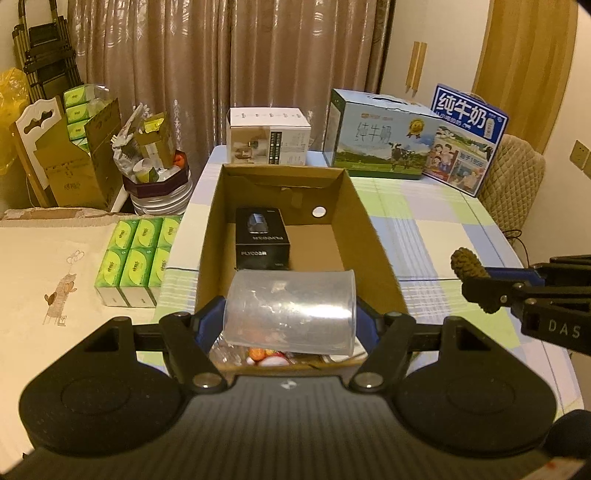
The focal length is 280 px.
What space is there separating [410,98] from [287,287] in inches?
47.21

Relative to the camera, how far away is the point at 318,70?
1.328 metres

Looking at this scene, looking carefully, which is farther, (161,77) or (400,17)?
(161,77)

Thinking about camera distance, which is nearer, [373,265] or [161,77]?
[373,265]

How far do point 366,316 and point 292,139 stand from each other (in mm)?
547

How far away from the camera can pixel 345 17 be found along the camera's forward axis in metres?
1.105

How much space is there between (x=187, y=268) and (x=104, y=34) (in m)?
1.661

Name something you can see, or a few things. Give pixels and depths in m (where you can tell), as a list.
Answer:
- clear plastic cup (292,308)
- black product box (262,238): 0.408 m
- open cardboard box (369,236): 0.366 m

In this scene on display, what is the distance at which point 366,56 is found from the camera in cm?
121.5

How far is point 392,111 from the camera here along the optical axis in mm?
579

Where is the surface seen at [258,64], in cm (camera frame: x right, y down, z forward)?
(-16.9, -93.9, 131.1)

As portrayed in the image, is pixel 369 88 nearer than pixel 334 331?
No

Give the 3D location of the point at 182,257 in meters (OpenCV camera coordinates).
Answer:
(-0.186, 0.039, 0.455)

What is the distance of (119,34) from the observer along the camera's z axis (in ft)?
3.410

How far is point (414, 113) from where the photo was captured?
0.585 m

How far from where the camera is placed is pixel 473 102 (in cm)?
55.8

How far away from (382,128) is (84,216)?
1.100m

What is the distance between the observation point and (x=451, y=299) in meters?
0.433
